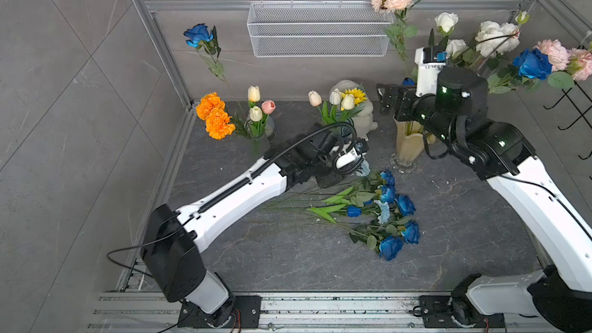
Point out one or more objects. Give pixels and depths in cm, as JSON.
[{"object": "blue rose low", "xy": [411, 233], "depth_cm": 83.6}, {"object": "pink carnation pair", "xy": [581, 64], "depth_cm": 66.4}, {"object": "blue rose right vase outer", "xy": [531, 63], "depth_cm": 61.0}]
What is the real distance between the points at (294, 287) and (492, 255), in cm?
56.9
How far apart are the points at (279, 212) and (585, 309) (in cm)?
71.0
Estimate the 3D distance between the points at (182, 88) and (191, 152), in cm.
28.5
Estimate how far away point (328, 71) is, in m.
1.127
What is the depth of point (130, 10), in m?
0.902
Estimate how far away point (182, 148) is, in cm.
110.5
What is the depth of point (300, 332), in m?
0.730
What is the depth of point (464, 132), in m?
0.455
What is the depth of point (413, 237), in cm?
83.1
